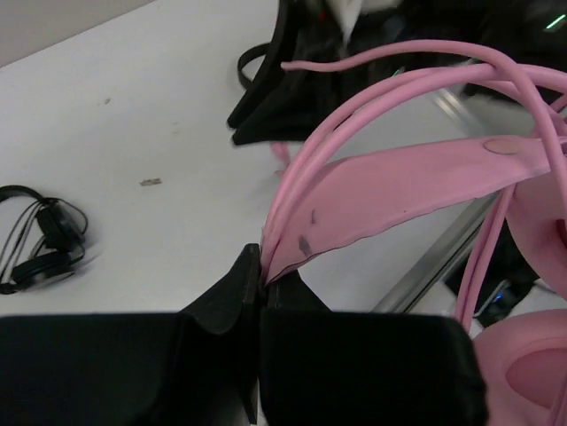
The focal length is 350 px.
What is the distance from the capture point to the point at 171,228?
0.538 meters

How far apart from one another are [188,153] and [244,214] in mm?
140

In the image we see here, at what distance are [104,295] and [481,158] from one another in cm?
50.8

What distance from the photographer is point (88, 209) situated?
0.523 m

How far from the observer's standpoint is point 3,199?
0.496 m

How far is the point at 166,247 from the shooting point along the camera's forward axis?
0.528 m

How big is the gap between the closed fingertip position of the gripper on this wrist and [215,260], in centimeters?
40.2

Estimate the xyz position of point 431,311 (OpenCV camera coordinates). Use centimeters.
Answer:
(24.4, 15.7, 56.9)

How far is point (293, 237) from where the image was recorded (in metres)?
0.116

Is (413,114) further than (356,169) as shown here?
Yes

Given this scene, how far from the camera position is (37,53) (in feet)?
1.921

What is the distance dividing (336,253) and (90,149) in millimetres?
430

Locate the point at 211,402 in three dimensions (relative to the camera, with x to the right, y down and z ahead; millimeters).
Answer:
(-12, 31, 58)

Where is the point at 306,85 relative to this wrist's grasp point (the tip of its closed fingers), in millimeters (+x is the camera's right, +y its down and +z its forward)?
(23, -112, 106)

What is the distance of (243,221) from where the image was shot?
0.564m

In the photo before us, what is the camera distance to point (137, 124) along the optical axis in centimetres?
58.1

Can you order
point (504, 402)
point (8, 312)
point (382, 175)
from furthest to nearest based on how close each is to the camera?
point (8, 312)
point (504, 402)
point (382, 175)

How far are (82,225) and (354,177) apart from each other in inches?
19.86

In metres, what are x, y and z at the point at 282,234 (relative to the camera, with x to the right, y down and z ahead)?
(0.000, 0.006, 0.119)

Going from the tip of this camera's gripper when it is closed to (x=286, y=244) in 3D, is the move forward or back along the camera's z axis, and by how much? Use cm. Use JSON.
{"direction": "back", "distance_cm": 3.4}

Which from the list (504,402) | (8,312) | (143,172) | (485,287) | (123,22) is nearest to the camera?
(504,402)

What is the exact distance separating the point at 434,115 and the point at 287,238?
2.320 feet

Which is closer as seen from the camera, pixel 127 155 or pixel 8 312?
pixel 8 312

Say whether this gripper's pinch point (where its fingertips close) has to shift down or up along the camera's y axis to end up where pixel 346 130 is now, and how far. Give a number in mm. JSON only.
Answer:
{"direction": "up", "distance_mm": 46}

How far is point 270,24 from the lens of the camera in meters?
0.707

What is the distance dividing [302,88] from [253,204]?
0.335 metres
